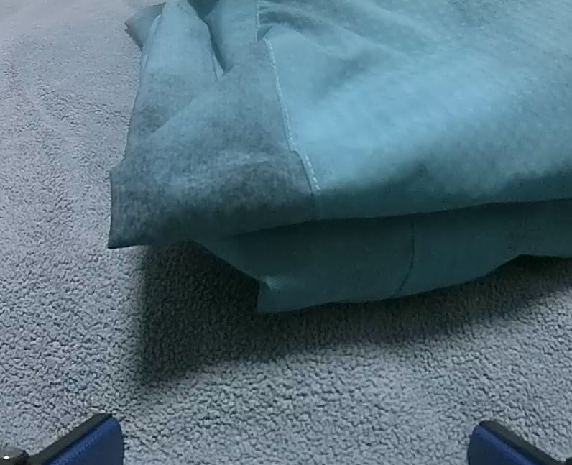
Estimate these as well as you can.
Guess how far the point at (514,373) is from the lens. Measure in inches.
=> 6.0 inches
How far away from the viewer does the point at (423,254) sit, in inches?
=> 6.4 inches
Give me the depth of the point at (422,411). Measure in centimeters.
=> 14.9 centimeters
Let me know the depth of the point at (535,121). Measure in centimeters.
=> 15.8 centimeters
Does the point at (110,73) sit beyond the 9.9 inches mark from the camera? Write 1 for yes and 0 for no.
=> 1
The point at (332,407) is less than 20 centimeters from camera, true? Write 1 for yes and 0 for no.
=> 1
